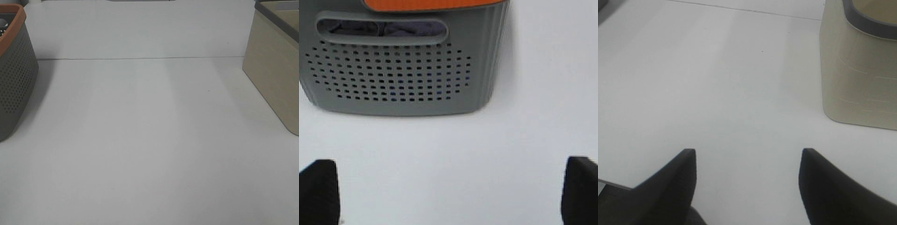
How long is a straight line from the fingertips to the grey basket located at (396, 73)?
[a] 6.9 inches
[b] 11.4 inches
[b]
